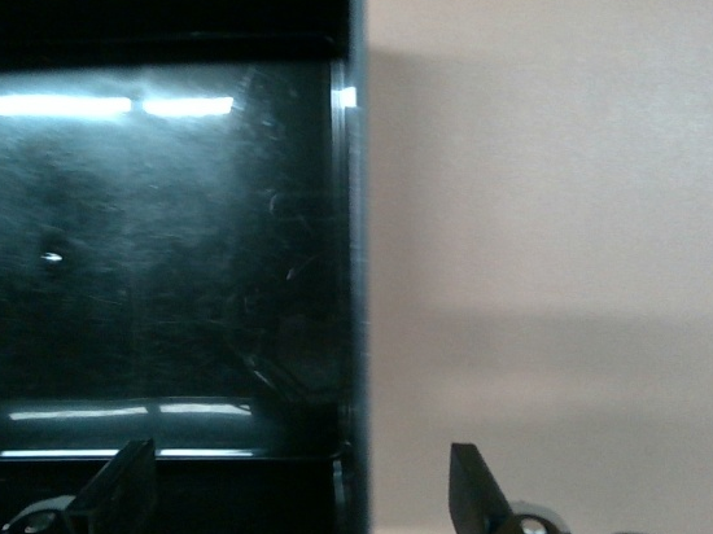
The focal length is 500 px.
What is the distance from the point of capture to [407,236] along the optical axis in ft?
0.84

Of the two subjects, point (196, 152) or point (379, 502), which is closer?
point (196, 152)

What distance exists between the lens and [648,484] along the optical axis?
0.27 metres

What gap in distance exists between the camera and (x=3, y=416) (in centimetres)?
26.2

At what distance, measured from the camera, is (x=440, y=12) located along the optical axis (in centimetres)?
24.4

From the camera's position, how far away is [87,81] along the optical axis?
244 millimetres

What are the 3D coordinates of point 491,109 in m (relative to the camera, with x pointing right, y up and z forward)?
(0.067, 0.078, 0.250)

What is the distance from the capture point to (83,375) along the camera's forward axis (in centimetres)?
26.0

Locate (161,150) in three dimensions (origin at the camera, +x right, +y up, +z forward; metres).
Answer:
(-0.098, 0.058, 0.248)

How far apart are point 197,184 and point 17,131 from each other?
95 mm

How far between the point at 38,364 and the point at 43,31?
0.17m

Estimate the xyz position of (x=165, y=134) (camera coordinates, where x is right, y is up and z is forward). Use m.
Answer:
(-0.096, 0.066, 0.247)

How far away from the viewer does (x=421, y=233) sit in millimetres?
256

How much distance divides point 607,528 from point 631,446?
1.90 inches

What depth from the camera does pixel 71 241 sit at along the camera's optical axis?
253 millimetres

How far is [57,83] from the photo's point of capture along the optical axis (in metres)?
0.24

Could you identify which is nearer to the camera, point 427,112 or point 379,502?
point 427,112

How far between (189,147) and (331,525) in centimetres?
19.3

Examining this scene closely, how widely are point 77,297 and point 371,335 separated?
155 mm

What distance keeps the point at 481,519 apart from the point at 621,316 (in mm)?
186
